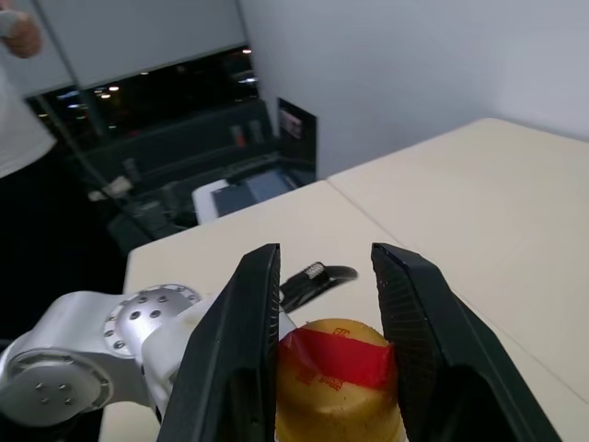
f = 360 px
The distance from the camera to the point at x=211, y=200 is 98.6 centimeters.
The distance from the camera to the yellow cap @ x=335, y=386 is 7.5 centimeters.
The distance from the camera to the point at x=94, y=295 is 23.4 centimeters.
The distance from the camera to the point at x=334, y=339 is 8.1 centimeters.
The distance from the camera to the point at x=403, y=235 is 49.1 centimeters.
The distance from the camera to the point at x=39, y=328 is 21.0 centimeters.
